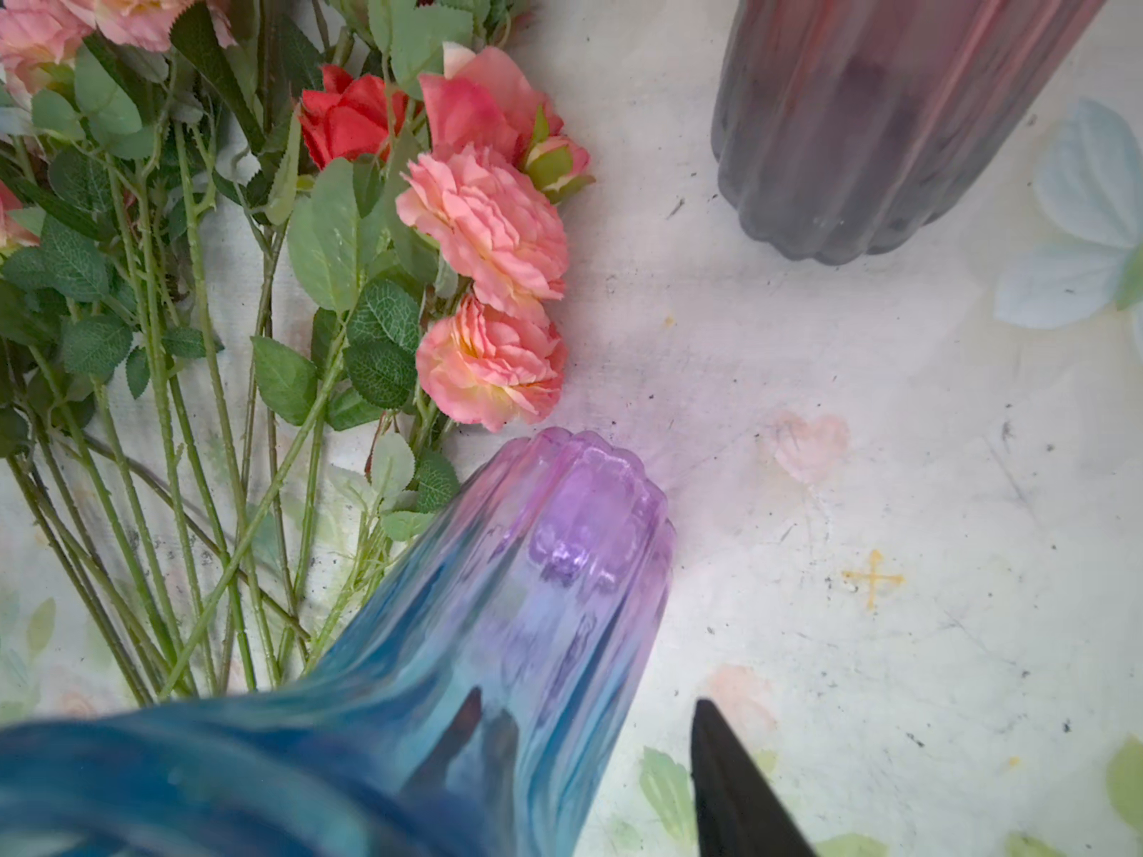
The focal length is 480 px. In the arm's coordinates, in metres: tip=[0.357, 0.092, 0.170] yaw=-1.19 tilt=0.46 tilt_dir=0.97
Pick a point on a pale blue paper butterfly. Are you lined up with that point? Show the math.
Pale blue paper butterfly: pixel (1124, 266)
Where the gripper would land: (670, 529)
Gap right in the image ≈ 0.179 m
Gap up in the image ≈ 0.115 m
Image right, in the arm's axes = (cos(yaw), sin(yaw)) = (cos(-1.19), sin(-1.19)) = (0.372, -0.928)
Image up, in the arm's axes = (-sin(yaw), cos(yaw)) = (0.928, 0.372)
Move = gap right × image right + gap up × image up = 0.179 × (0.372, -0.928) + 0.115 × (0.928, 0.372) = (0.173, -0.123) m
Target = tip + move = (0.357, 0.092) + (0.173, -0.123) = (0.530, -0.031) m
Length of the move = √(0.173² + (-0.123)²) = 0.212 m
Lined up (within 0.02 m)? 0.212 ≥ 0.02, so no
